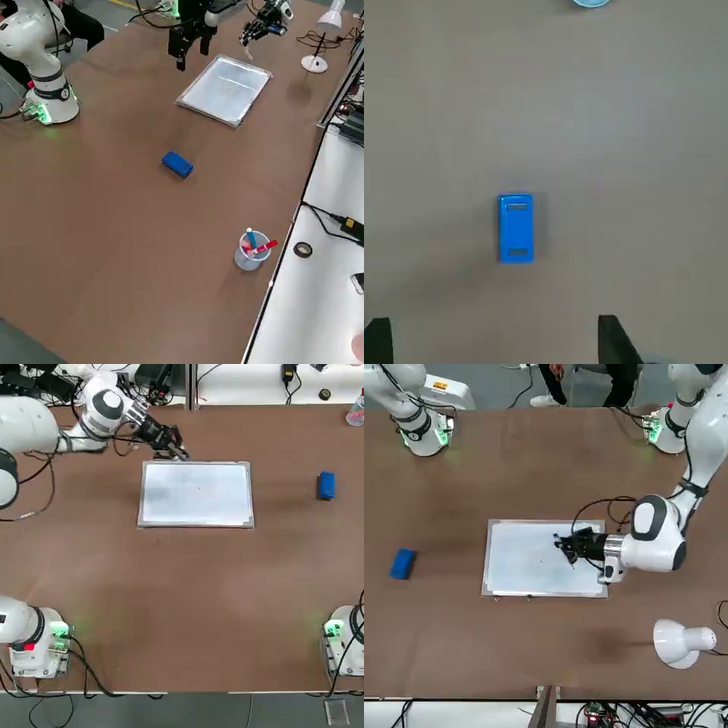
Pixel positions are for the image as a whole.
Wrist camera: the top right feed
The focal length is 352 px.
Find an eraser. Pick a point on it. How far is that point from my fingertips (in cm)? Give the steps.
Where the fingertips would meet: pixel (498, 318), depth: about 15.6 cm
Eraser: pixel (516, 228), depth: about 54.9 cm
Forward = object depth - fingertip depth = 54.9 - 15.6 = 39.3 cm
Right of the fingertips: about 0.7 cm
Down from the fingertips: about -0.3 cm
Straight-line distance = sqrt(forward^2 + right^2 + down^2) = sqrt(39.3^2 + 0.7^2 + (-0.3)^2) = 39.3 cm
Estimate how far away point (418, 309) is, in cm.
60.0
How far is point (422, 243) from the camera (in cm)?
58.9
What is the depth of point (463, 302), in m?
0.597
